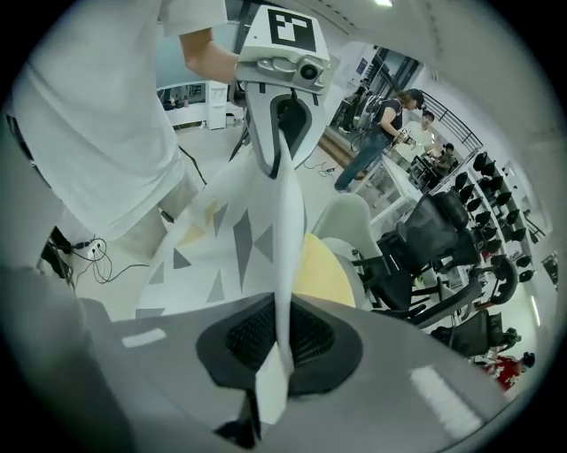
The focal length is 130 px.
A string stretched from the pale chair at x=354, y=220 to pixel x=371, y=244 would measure 0.18 m.
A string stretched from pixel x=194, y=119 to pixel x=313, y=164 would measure 2.23 m.
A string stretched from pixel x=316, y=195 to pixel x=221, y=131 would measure 1.94 m.
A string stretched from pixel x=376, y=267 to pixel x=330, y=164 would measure 2.15 m.
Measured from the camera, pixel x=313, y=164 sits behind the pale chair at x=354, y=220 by 1.47 m.
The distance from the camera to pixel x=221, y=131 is 1.90 m.
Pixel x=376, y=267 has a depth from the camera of 0.65 m.
